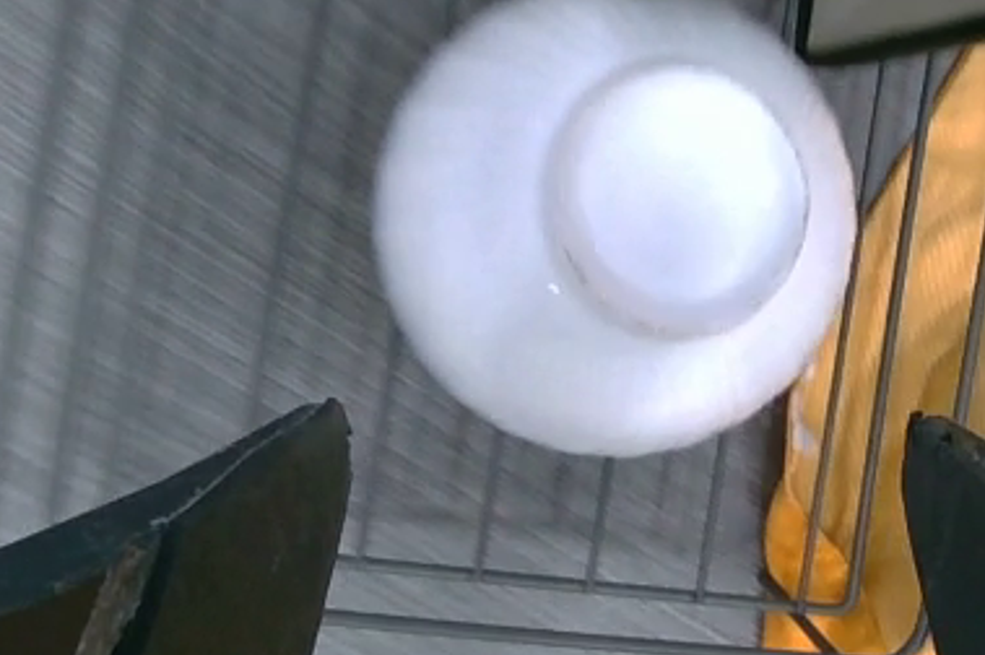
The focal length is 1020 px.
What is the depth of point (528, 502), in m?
0.287
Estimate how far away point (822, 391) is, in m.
0.297
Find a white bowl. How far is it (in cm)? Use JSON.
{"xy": [617, 222], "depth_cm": 20.3}
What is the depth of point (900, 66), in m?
0.308
